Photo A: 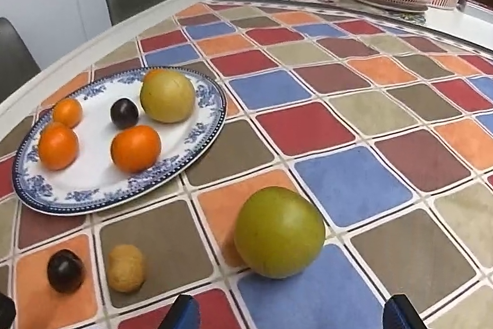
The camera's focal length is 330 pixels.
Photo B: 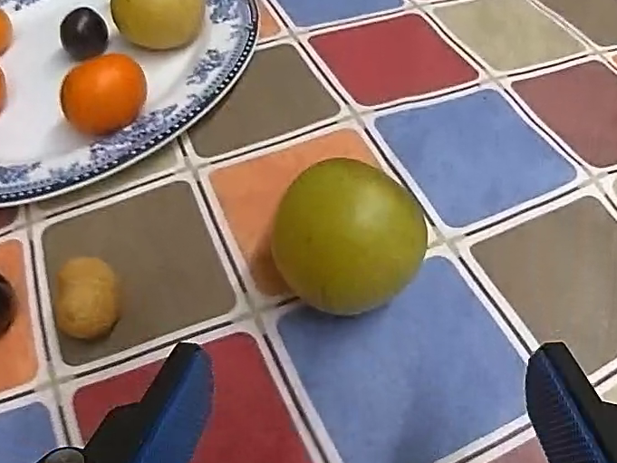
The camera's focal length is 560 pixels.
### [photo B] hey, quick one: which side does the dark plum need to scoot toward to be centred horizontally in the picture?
right

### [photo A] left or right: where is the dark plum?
left

